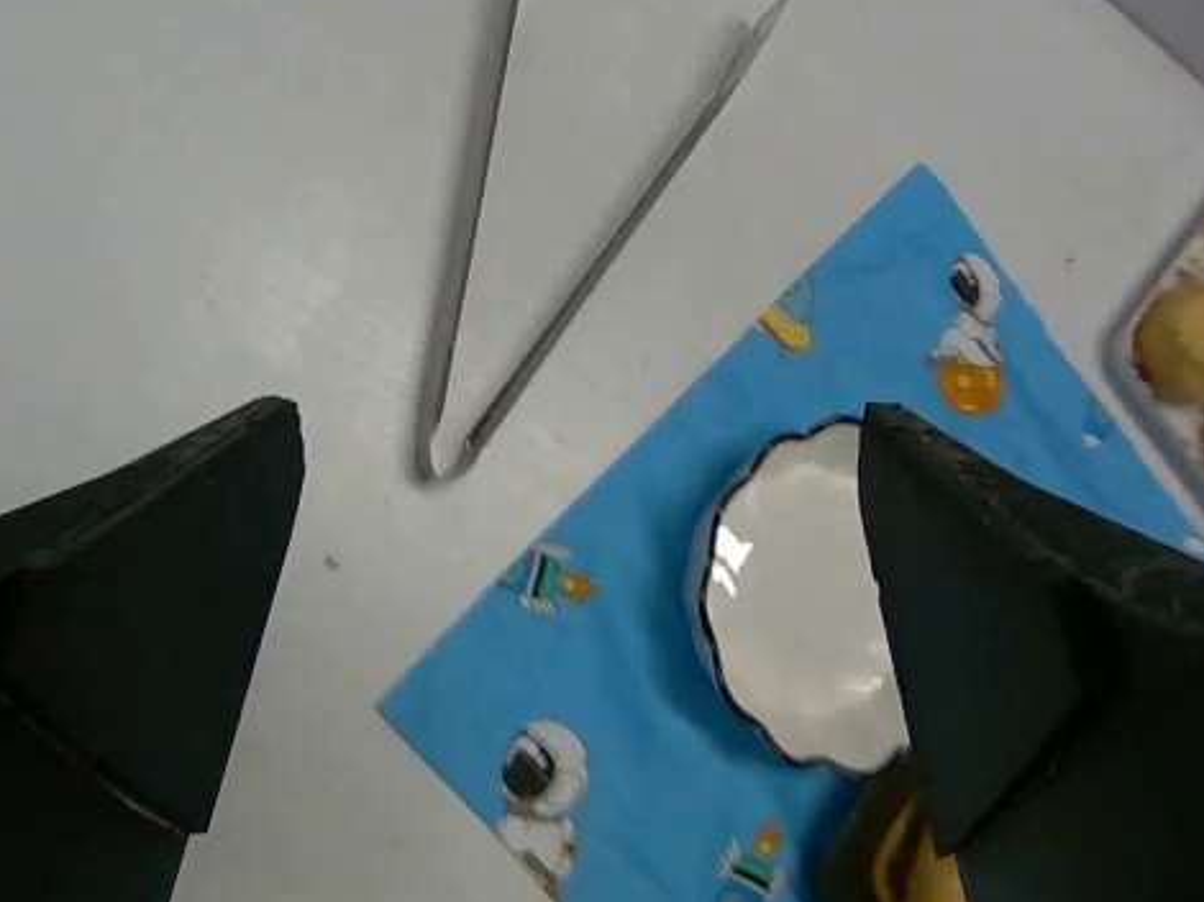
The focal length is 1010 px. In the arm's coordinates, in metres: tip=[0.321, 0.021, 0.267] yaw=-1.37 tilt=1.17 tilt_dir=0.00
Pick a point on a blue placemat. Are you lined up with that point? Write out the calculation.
Blue placemat: pixel (631, 711)
Going straight down, the gripper lands at: (316, 503)
Offset right in the image: about 0.129 m
Offset up in the image: about -0.079 m
Image right, in the arm's axes = (cos(yaw), sin(yaw)) = (cos(-1.37), sin(-1.37)) = (0.199, -0.980)
Image up, in the arm's axes = (-sin(yaw), cos(yaw)) = (0.980, 0.199)
Move = offset right * image right + offset up * image up = 0.129 * (0.199, -0.980) + (-0.079) * (0.980, 0.199) = (-0.052, -0.142) m
Target = tip + move = (0.321, 0.021) + (-0.052, -0.142) = (0.269, -0.121) m
Length of the move = sqrt((-0.052)^2 + (-0.142)^2) = 0.151 m
Lined up (within 0.02 m)? 0.151 >= 0.02, so no
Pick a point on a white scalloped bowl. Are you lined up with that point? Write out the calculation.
White scalloped bowl: pixel (810, 595)
Going straight down, the gripper lands at: (316, 503)
Offset right in the image: about 0.210 m
Offset up in the image: about -0.036 m
Image right, in the arm's axes = (cos(yaw), sin(yaw)) = (cos(-1.37), sin(-1.37)) = (0.199, -0.980)
Image up, in the arm's axes = (-sin(yaw), cos(yaw)) = (0.980, 0.199)
Move = offset right * image right + offset up * image up = 0.210 * (0.199, -0.980) + (-0.036) * (0.980, 0.199) = (0.007, -0.213) m
Target = tip + move = (0.321, 0.021) + (0.007, -0.213) = (0.328, -0.192) m
Length of the move = sqrt(0.007^2 + (-0.213)^2) = 0.213 m
Lined up (within 0.02 m)? 0.213 >= 0.02, so no
